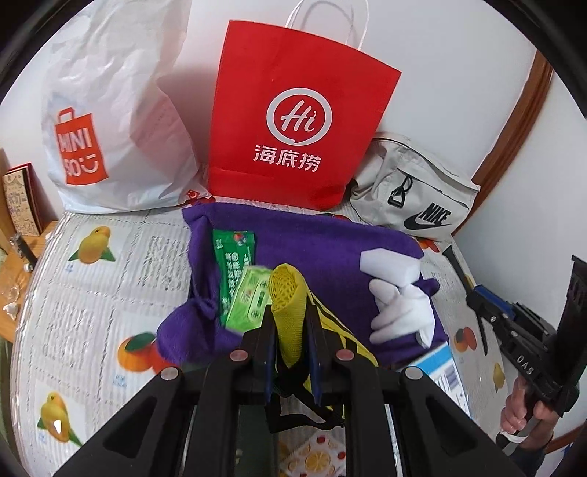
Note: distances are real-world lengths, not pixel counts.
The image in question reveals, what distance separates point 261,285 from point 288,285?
12.5cm

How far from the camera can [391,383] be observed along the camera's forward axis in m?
0.066

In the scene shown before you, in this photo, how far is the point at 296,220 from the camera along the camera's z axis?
31.6 centimetres

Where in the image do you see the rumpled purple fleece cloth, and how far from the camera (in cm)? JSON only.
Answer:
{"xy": [330, 250], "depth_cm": 33.7}

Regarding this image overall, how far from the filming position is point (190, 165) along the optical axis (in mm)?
293

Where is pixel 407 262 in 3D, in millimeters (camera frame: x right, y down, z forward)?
(165, 11, 286)

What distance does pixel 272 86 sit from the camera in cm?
21.6

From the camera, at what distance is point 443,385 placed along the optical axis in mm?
183

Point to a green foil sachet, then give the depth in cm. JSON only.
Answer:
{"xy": [230, 252], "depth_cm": 27.8}

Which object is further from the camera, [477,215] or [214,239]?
[477,215]

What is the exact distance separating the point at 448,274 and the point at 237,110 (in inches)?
20.07

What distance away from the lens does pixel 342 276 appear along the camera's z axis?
1.025ft

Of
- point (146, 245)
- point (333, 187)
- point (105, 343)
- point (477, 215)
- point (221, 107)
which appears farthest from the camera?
point (477, 215)

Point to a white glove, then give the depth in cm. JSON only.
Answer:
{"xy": [400, 312], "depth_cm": 22.8}

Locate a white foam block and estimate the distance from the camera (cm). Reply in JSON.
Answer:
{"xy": [389, 261], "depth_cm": 29.5}

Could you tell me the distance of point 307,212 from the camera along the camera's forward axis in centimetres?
38.8

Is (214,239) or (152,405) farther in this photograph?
(214,239)

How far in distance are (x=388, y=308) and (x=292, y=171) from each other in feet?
0.761

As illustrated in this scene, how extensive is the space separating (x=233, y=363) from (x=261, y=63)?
28.7cm

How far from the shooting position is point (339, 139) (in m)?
0.281

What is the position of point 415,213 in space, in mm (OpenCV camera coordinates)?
(240, -79, 381)
